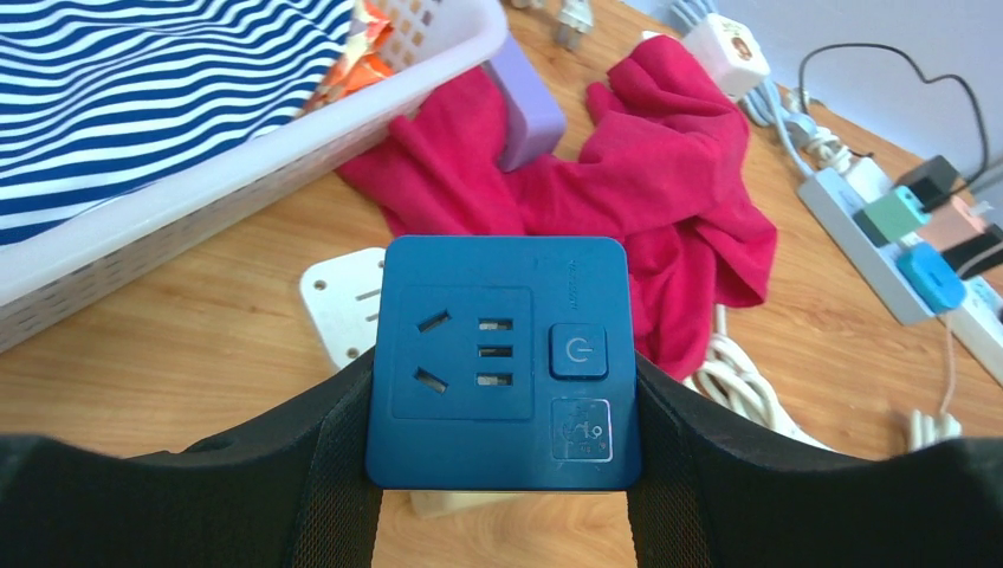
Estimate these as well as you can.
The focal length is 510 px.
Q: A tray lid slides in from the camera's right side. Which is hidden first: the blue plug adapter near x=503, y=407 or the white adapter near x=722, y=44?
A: the white adapter
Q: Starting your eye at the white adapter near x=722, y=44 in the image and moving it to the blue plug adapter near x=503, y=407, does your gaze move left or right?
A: left
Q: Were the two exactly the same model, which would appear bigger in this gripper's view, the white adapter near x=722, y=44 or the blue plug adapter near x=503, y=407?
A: the blue plug adapter
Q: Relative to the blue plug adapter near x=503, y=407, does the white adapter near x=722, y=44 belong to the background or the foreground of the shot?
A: the background
